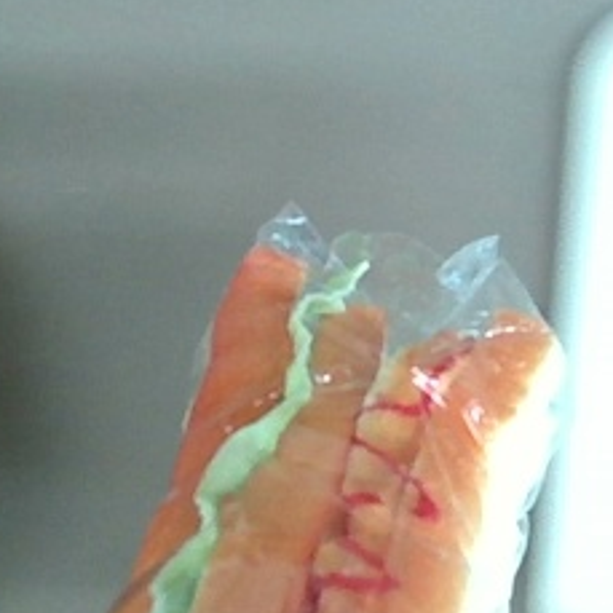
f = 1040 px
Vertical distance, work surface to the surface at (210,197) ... 0.0 centimeters
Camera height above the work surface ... 37.0 centimeters
